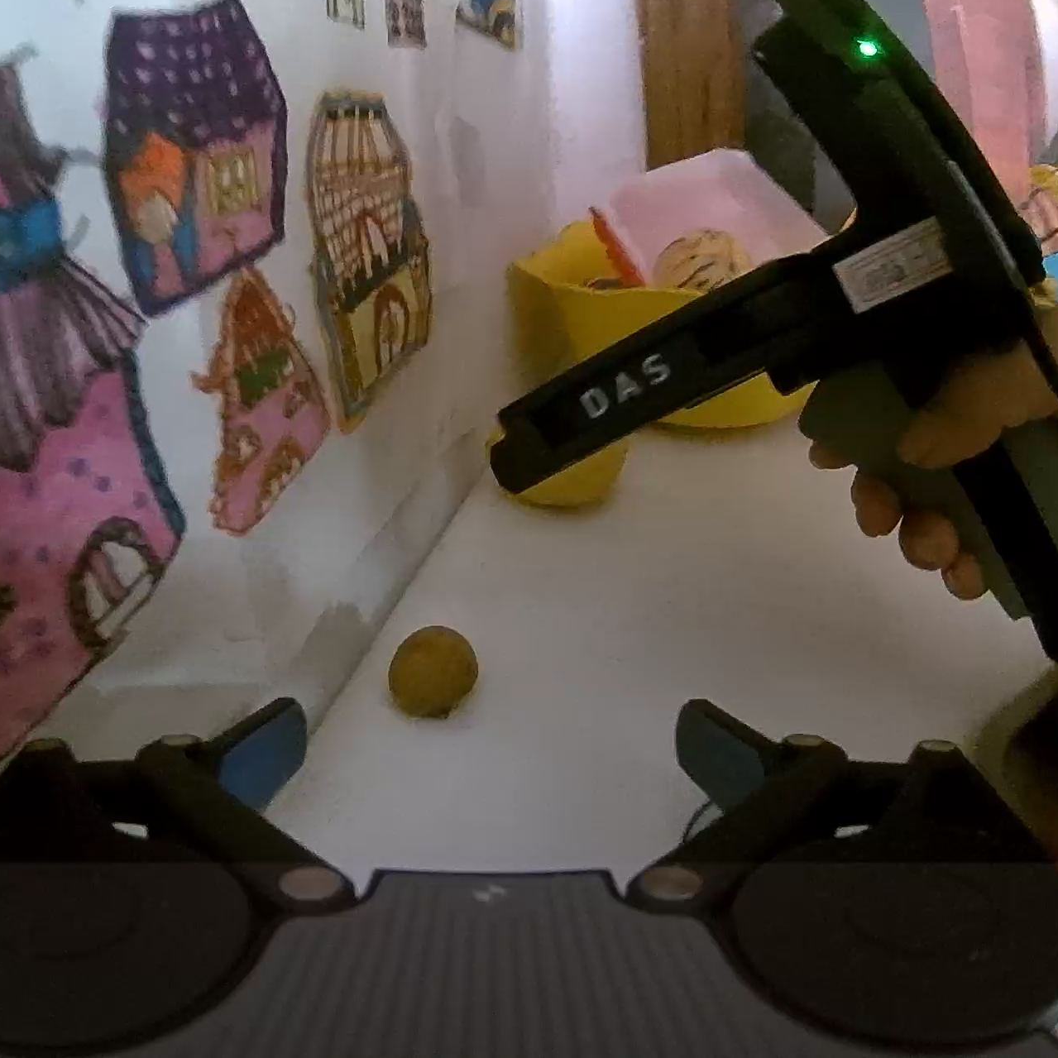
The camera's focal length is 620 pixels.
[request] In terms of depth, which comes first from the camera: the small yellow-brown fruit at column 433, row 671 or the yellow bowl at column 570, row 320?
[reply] the small yellow-brown fruit
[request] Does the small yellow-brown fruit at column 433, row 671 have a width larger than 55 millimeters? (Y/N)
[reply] N
